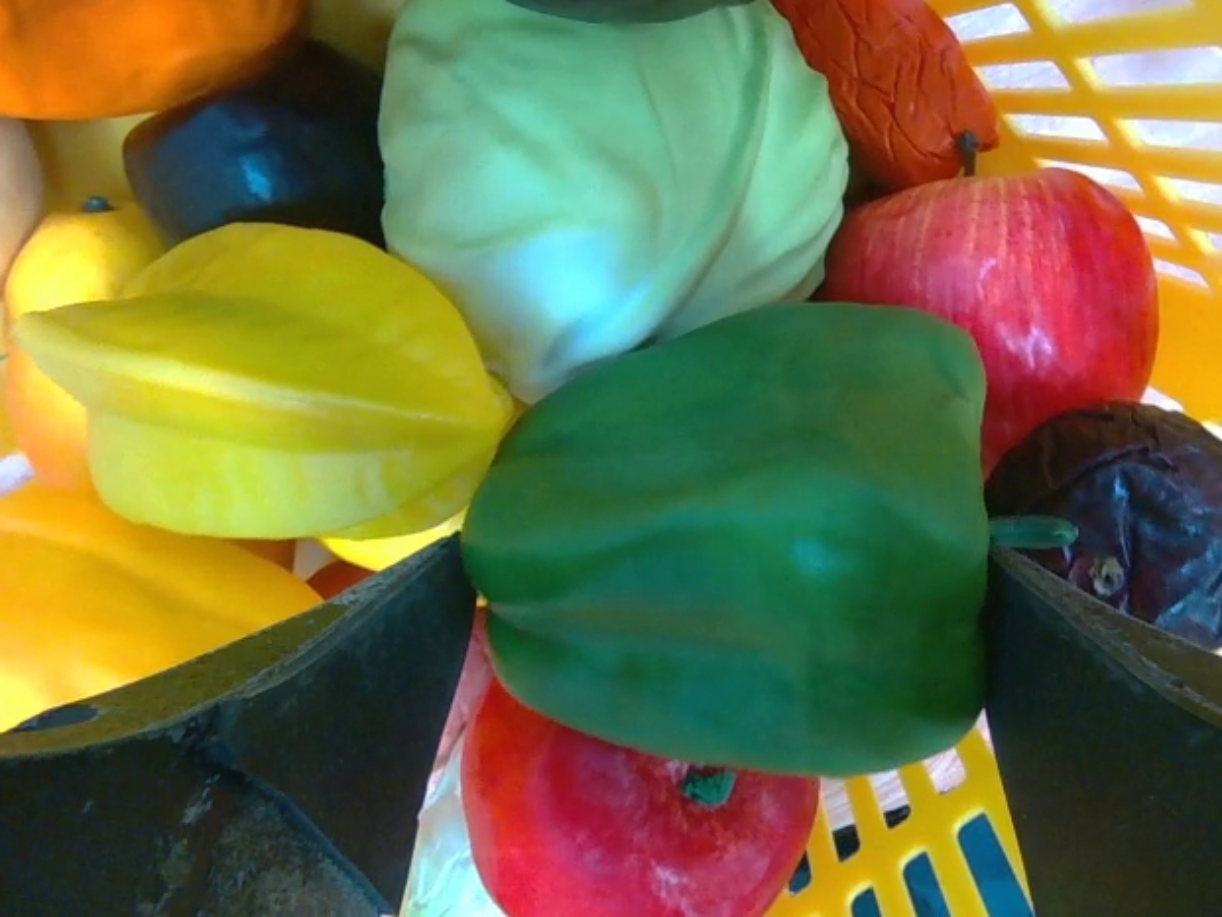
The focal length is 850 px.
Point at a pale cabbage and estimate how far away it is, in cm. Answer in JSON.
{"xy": [609, 170], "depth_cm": 14.1}
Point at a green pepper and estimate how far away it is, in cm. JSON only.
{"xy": [725, 467], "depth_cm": 11.8}
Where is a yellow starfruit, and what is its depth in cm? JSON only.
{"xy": [254, 408], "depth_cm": 12.8}
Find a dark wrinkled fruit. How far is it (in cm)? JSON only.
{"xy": [1138, 526], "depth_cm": 14.1}
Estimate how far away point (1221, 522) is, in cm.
13.8
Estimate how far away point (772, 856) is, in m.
0.163
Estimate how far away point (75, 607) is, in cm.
15.1
